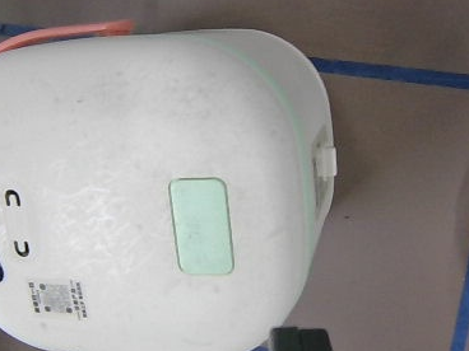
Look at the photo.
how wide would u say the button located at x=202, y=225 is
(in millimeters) roughly 25 mm
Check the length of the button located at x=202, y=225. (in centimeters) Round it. roughly 5 cm
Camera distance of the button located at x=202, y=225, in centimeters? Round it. roughly 26 cm
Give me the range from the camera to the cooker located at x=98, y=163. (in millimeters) roughly 265 mm
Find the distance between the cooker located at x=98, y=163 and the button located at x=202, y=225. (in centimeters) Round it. roughly 5 cm
